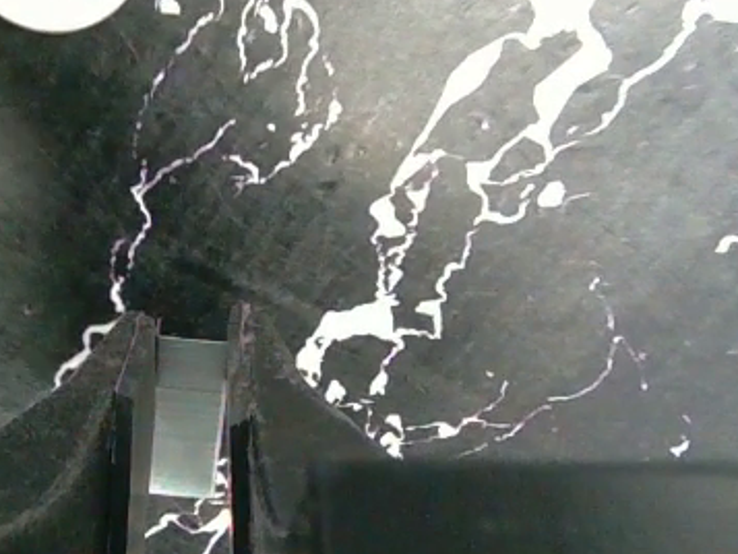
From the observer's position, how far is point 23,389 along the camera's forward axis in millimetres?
160

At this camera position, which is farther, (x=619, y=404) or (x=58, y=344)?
(x=619, y=404)

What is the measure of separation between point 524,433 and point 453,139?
65 millimetres

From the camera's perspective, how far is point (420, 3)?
0.453 feet

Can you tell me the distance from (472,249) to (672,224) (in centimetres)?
3.5

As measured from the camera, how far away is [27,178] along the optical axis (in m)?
0.14

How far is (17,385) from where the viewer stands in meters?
0.16

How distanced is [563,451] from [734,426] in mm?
34

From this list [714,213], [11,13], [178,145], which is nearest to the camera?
[11,13]

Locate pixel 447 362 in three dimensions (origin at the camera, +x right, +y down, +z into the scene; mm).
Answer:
(14, 16, 173)

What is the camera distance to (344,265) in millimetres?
159

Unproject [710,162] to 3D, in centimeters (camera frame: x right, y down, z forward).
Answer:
(5.7, -2.0, 16.1)

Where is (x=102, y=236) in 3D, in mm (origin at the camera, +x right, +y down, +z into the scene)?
(-46, -7, 148)

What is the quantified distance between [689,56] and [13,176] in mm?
111

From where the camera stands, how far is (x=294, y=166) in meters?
0.15

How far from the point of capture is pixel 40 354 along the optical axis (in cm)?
15.7

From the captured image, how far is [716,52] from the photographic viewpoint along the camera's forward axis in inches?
5.94

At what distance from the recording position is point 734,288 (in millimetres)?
175

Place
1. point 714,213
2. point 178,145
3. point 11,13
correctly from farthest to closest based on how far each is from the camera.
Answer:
1. point 714,213
2. point 178,145
3. point 11,13

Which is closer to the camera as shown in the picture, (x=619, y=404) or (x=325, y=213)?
(x=325, y=213)

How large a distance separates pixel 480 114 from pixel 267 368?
0.06 meters

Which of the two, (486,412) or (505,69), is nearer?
(505,69)

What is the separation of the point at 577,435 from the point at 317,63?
94 millimetres
